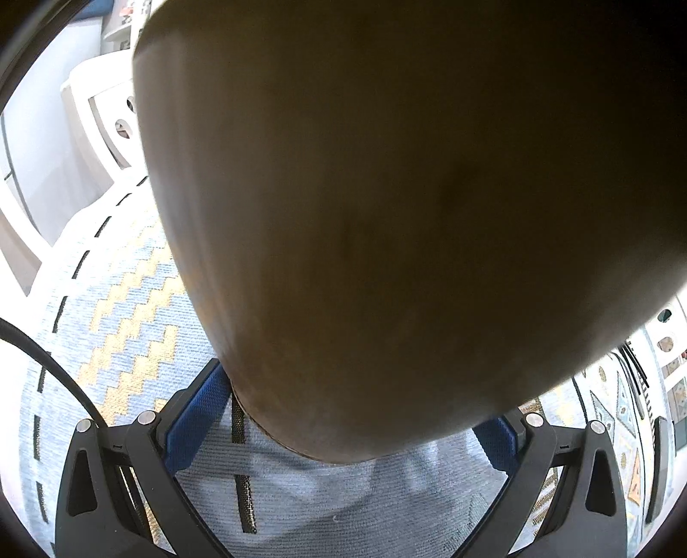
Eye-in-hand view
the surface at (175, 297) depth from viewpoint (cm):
12
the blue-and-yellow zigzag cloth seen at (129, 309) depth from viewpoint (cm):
11
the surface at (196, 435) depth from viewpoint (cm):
7
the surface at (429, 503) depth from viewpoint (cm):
8
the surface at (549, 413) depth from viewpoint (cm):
12
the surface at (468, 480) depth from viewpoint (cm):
9
